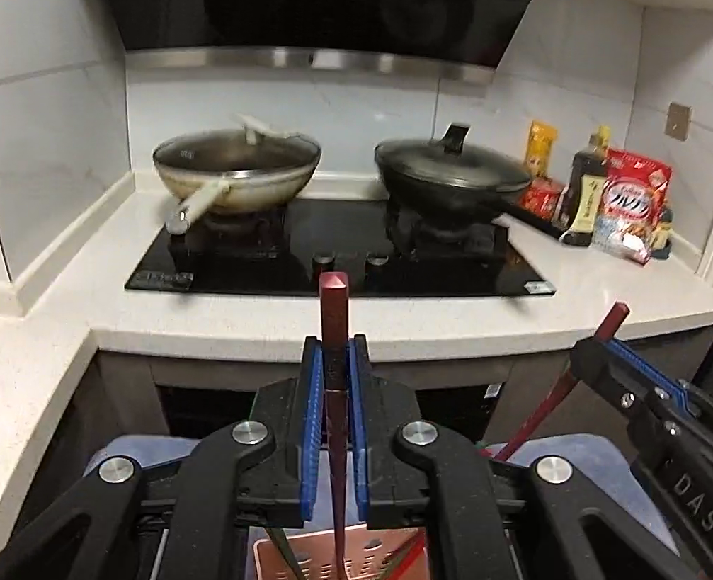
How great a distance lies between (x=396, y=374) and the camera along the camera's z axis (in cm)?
67.8

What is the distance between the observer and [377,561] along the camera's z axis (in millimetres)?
335

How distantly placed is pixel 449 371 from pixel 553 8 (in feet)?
3.212

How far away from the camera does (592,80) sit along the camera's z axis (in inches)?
40.27

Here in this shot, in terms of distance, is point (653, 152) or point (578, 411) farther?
point (653, 152)

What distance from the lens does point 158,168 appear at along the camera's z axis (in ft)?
2.284

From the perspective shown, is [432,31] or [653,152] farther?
[653,152]

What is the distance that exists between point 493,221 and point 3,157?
88.9 centimetres

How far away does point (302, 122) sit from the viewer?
101.5 centimetres

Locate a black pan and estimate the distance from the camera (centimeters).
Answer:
(446,178), 72.3 centimeters

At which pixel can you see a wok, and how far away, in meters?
(234, 178), 0.664 meters

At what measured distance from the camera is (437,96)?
1.017 meters

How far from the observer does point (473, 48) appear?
0.864m

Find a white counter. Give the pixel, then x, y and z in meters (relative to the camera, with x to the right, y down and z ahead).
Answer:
[262, 320], at (-0.139, 0.047, 0.637)

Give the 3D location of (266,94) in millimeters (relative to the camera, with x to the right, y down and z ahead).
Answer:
(-218, -472, 967)

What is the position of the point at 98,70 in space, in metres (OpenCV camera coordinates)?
(-0.557, -0.458, 0.729)

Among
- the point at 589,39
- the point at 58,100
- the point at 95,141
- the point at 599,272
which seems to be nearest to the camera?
the point at 58,100

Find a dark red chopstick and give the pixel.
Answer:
(333,341)

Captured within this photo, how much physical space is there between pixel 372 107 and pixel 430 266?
0.465m

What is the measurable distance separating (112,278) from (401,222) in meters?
0.584

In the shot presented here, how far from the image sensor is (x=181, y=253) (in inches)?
30.01
